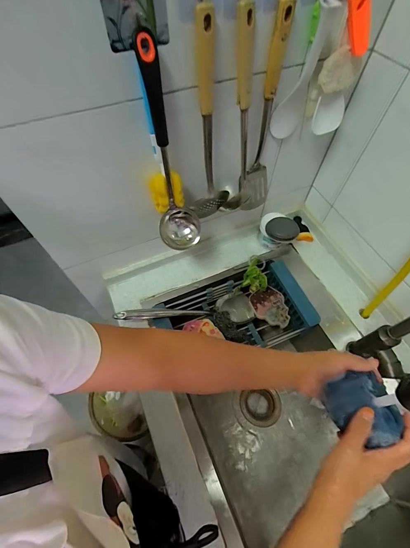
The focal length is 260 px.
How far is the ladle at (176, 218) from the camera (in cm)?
43.0
